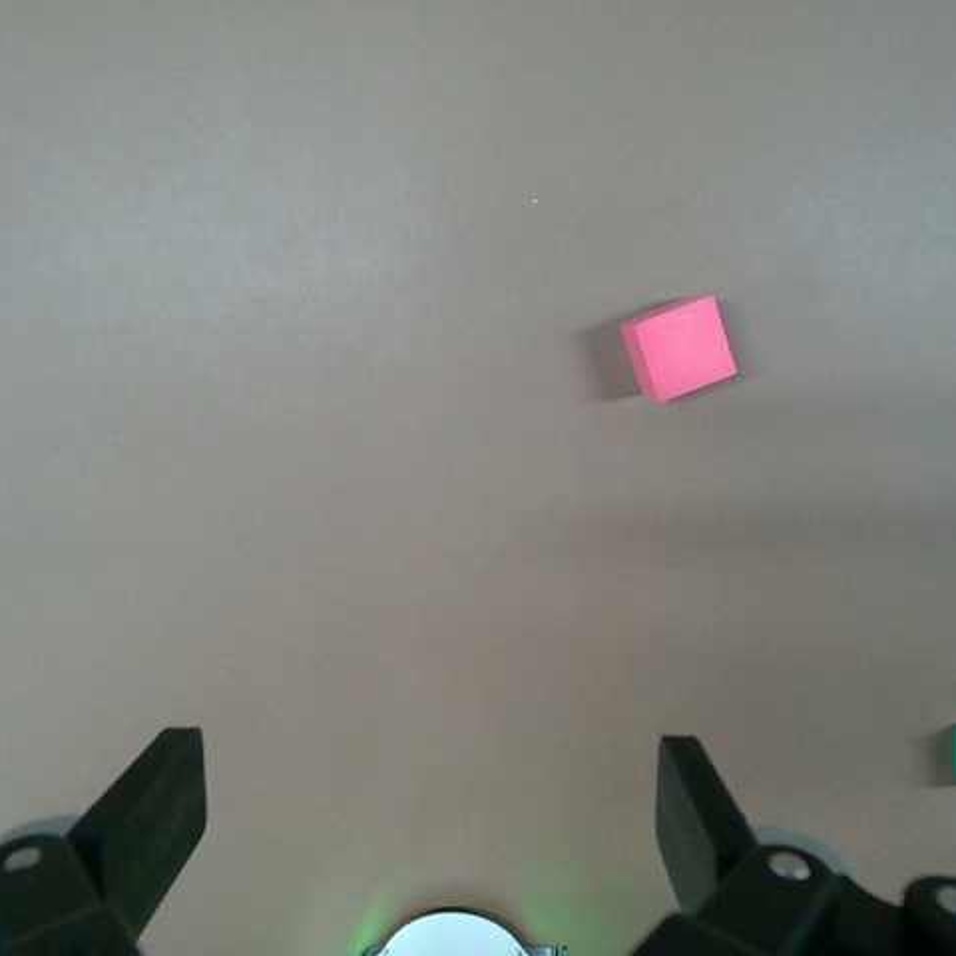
**Question:** Fingers open to 4.5 centimetres. Is the pink cube @ (680, 349) narrow enough for them? (yes/no)
**Answer:** no

**Question:** Assuming the camera doesn't move, which way should the pink cube @ (680, 349) be pushed sideways so it sits in the horizontal centre of the image?
**Answer:** left

